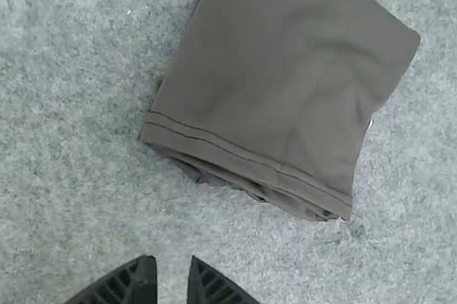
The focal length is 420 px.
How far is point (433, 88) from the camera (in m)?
0.329
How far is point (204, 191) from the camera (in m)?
0.285
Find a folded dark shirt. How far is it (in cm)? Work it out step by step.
Location: (290, 77)
Opposite edges: (180, 40), (371, 118)
Span in the image = sqrt((371 - 180)^2 + (118 - 40)^2) = 206 px
Real span ≈ 14.3 cm
Distance = focal length * real span / span in the image = 420 * 14.3 / 206 = 29.2 cm
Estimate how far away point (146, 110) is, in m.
0.273
